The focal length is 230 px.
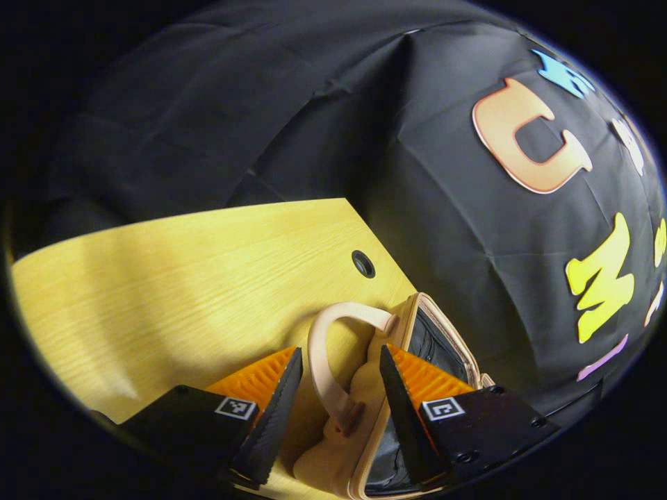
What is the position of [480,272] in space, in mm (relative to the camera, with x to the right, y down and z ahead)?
(298, 52, 375)

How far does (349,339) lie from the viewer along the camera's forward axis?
8.50 inches

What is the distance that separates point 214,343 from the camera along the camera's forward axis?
0.405 ft

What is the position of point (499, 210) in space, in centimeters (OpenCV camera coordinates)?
(31.4, -8.7, 32.8)

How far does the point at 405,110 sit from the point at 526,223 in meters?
0.35

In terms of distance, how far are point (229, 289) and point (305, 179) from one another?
15.50 inches

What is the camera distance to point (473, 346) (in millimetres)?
423

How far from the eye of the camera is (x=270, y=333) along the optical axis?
0.16 metres

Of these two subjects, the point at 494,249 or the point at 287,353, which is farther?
the point at 494,249

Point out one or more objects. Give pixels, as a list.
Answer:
- suitcase handle (319, 357)

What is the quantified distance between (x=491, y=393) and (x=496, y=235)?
39.4 centimetres

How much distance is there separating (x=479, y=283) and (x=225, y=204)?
2.035ft

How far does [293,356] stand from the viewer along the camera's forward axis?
120 mm

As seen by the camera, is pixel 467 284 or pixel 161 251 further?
pixel 467 284

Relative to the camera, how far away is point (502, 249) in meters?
0.34

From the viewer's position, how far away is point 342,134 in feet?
1.35

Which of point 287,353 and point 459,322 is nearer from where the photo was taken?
point 287,353

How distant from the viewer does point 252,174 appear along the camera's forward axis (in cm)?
50.5
